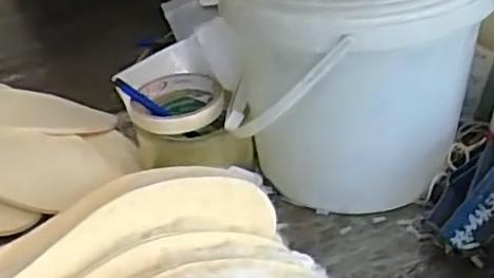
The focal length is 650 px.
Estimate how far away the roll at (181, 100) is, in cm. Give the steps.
Edges: (127, 112), (224, 95)
True span ≈ 9.2 cm
Span in the image = √((224 − 127)² + (112 − 95)²) = 98 px
Depth = focal length × true span ÷ span in the image = 650 × 9.2 ÷ 98 = 61.0 cm
